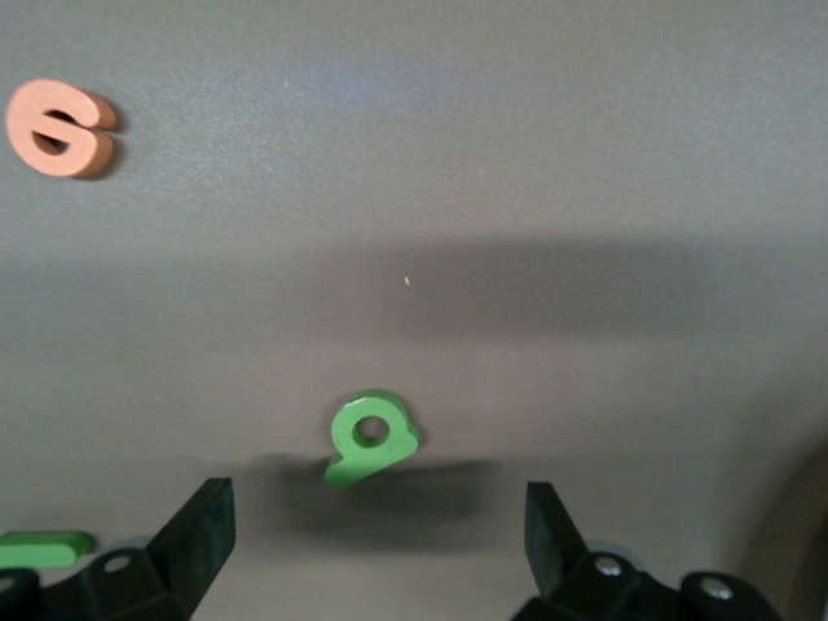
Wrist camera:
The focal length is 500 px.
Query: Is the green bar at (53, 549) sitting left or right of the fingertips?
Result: Left!
